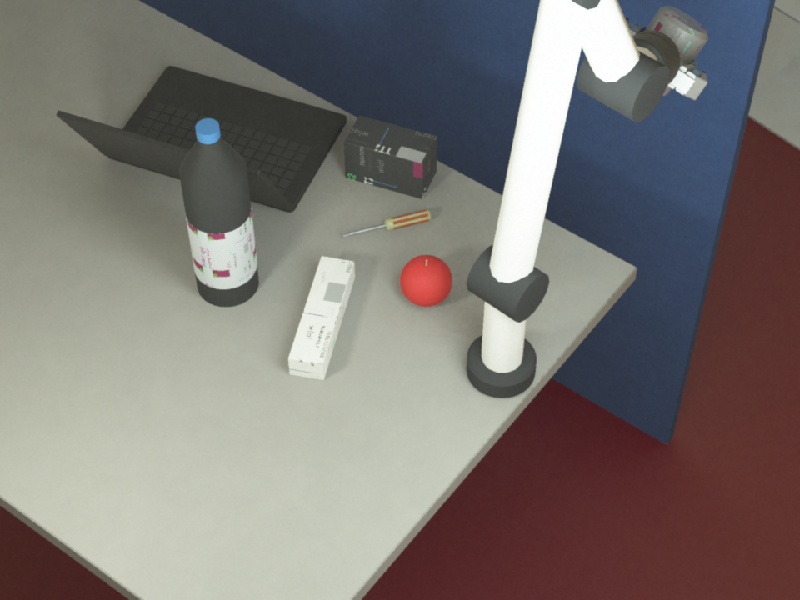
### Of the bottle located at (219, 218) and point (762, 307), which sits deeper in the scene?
Point (762, 307)

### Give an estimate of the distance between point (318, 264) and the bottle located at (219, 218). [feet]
0.6ft

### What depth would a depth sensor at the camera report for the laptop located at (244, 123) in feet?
8.0ft

